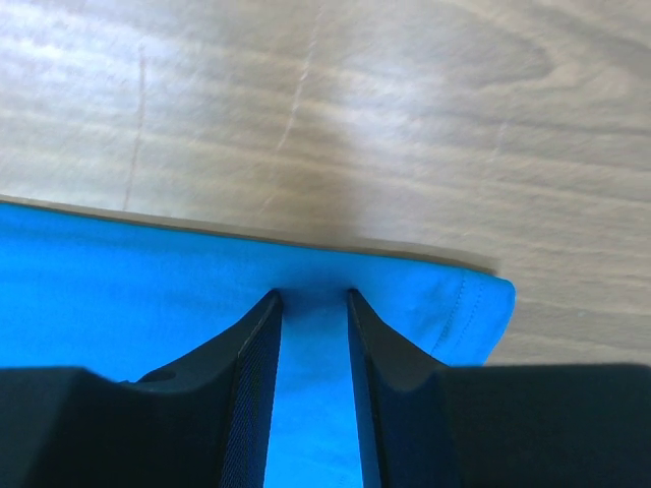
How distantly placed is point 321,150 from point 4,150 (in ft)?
0.336

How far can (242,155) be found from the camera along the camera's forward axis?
13.4 cm

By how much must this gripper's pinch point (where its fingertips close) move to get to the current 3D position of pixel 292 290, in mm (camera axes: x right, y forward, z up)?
(-8, 3, 3)

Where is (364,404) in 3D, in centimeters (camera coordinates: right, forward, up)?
(0.8, 8.8, -3.4)

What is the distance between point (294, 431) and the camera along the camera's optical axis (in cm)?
18.1

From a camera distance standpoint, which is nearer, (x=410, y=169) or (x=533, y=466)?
(x=533, y=466)

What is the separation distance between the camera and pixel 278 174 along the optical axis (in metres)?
0.138

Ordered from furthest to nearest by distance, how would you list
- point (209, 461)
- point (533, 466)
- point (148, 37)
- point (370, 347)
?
point (148, 37) > point (370, 347) > point (209, 461) > point (533, 466)

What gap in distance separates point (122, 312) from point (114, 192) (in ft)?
0.152

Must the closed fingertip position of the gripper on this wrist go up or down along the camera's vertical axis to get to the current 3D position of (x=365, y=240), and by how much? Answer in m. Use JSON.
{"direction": "up", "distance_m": 0.022}

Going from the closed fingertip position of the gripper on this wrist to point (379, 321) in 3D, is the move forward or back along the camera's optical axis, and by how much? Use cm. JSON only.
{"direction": "back", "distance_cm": 3.9}

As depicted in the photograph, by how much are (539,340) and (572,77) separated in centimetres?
10.7

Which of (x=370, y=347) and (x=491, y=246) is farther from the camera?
(x=491, y=246)

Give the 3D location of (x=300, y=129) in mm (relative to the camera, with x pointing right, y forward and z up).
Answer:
(-9, 132, 39)

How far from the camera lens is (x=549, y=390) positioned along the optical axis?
3.3 cm

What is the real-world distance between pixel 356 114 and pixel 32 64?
99 millimetres

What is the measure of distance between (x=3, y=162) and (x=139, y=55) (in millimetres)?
58

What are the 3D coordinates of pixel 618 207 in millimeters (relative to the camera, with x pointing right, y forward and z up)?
(112, 153, 15)

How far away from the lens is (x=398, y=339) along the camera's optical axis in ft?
0.320

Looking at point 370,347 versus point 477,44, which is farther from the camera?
point 477,44

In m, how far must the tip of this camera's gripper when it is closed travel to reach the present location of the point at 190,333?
0.052

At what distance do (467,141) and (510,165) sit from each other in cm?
1.9

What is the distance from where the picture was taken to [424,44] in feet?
0.411

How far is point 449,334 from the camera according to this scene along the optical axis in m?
0.163

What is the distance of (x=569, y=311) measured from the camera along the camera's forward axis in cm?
17.0

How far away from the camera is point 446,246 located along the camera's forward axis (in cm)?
15.4

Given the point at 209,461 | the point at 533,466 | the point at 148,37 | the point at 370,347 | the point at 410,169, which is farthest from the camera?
the point at 410,169
